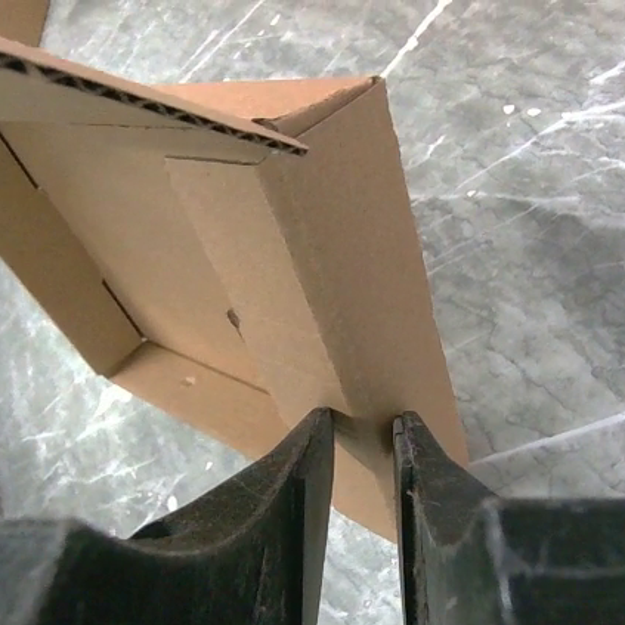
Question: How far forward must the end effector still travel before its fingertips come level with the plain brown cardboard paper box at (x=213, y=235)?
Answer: Roughly 16 mm.

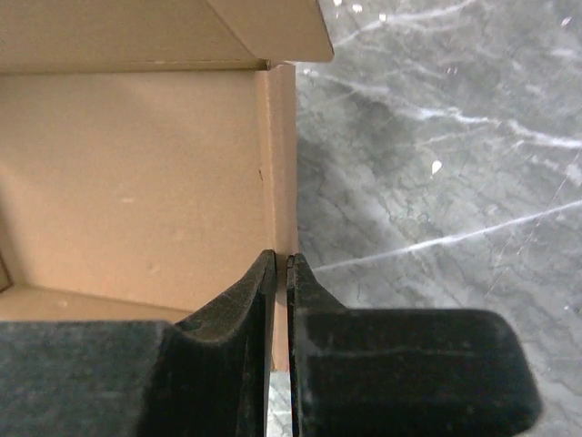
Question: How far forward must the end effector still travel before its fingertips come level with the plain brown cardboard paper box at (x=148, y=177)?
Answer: Roughly 49 mm.

